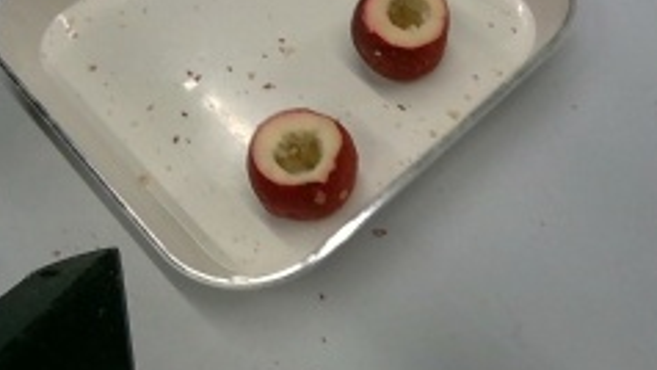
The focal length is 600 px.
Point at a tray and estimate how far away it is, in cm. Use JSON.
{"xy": [167, 26], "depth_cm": 20.8}
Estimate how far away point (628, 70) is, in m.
0.191
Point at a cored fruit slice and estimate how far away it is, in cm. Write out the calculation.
Location: (302, 156)
Opposite edges: (303, 109), (303, 219)
Apparent span = 219 - 109 = 110 px
Physical span: about 3.1 cm
Depth = focal length * physical span / apparent span = 600 * 3.1 / 110 = 16.9 cm
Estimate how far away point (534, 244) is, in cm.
17.1
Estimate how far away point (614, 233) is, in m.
0.170
